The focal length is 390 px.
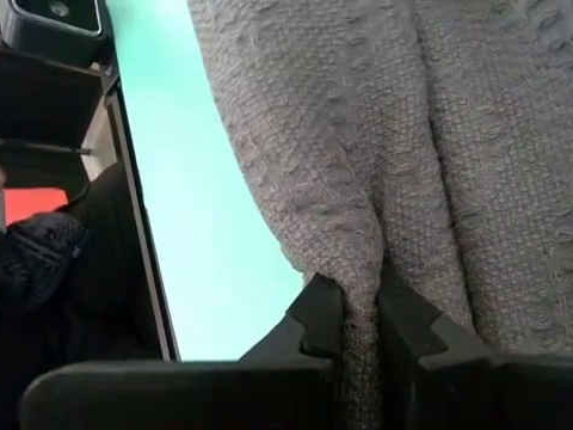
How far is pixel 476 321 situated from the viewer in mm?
100

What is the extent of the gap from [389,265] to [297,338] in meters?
0.04

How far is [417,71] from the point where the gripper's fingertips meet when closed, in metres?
0.06

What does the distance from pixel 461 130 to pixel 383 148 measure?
0.02 meters

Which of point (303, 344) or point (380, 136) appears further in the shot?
point (380, 136)

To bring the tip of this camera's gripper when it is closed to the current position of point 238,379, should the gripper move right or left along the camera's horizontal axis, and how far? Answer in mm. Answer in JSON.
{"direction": "left", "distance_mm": 21}

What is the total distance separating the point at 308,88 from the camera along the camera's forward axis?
0.10m

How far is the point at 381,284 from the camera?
8.8 cm

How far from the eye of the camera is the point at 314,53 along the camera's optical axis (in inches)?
4.20

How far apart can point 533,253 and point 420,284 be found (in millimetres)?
29

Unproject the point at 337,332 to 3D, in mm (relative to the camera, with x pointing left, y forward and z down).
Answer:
(-9, 67, 20)

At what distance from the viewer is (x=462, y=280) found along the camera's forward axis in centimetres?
10.2

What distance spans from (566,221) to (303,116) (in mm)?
71

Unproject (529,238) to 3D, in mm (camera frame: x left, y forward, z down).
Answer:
(-61, 94, 6)

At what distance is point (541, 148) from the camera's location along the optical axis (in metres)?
0.10

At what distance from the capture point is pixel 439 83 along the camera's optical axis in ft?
0.35

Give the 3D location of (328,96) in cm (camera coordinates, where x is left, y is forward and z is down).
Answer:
(-1.2, 10.5, -3.2)

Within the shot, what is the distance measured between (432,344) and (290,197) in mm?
47

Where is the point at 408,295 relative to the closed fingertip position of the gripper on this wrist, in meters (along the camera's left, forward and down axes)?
(-0.009, -0.027, -0.002)

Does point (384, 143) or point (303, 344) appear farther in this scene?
point (384, 143)

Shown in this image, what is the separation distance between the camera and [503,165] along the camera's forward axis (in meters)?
0.10

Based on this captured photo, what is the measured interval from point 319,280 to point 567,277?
0.06 metres

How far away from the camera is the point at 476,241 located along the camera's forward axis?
100mm
